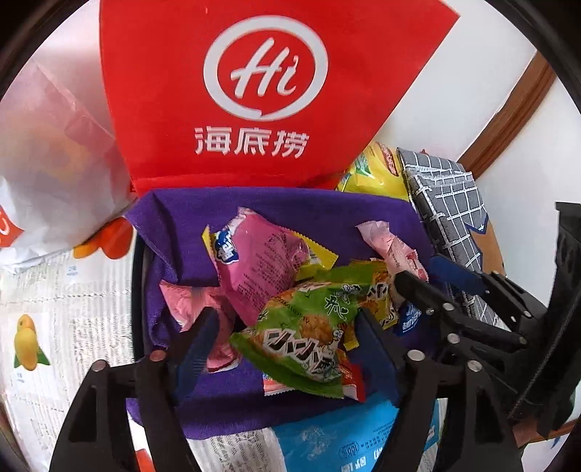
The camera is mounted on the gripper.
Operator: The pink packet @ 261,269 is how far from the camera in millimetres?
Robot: Estimated at 151 mm.
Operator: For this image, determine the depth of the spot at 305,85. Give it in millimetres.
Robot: I'd estimate 125 mm.
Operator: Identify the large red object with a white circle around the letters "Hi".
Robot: It looks like a red box or bin with white printed lettering.
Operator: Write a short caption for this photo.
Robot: A black gripper reaches for a green and orange packet among colourful wrapped items in a purple container.
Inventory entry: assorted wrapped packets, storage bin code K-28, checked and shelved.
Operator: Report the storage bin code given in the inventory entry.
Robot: The storage bin code is K-28.
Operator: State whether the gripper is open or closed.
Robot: The gripper is open, with its fingers spread apart.
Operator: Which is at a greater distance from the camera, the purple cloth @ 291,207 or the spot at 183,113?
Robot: Farther: the purple cloth @ 291,207
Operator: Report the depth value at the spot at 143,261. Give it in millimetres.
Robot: Maybe 164 mm.
